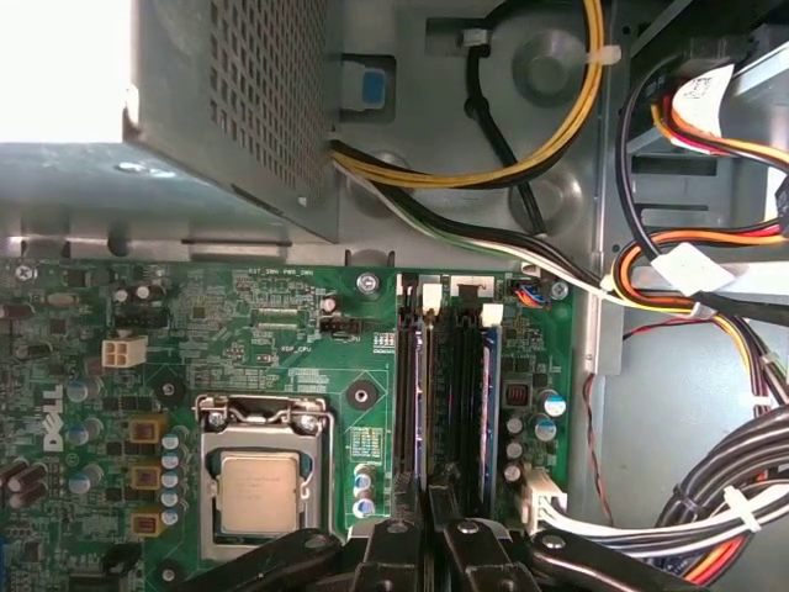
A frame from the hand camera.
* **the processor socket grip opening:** 0.032 metres
